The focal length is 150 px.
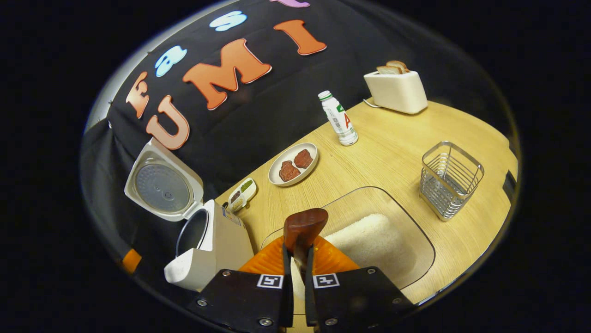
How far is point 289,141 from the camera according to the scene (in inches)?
30.58

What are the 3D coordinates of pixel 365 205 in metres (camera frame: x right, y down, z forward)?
(0.139, 0.082, 0.270)

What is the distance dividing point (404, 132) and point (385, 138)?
0.221 ft

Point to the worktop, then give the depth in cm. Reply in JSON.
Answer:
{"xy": [393, 138], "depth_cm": 35.2}

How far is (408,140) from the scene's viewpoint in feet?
1.022

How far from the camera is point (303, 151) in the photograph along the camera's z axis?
561 mm

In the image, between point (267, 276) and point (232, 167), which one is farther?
point (232, 167)

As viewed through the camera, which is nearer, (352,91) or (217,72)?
(217,72)

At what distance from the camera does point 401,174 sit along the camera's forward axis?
10.47 inches

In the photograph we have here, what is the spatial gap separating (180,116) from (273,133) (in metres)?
0.544

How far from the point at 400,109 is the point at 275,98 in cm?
54.0

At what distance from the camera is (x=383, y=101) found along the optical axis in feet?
1.407

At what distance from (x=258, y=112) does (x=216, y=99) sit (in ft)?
0.777

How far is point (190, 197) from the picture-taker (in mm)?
357

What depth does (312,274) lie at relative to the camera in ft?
0.233

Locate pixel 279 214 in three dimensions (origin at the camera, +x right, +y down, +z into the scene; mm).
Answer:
(-51, 144, 401)

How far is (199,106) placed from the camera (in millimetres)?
559

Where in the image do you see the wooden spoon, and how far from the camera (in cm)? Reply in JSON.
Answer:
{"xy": [303, 229], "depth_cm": 9.0}

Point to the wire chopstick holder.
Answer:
(450, 181)
